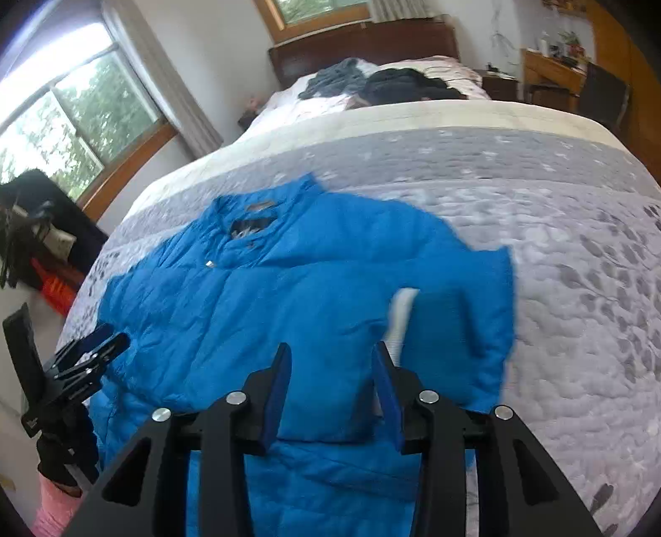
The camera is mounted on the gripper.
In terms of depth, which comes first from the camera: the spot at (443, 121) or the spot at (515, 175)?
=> The spot at (515, 175).
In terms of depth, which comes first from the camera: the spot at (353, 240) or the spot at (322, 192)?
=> The spot at (353, 240).
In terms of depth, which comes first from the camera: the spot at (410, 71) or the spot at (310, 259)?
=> The spot at (310, 259).
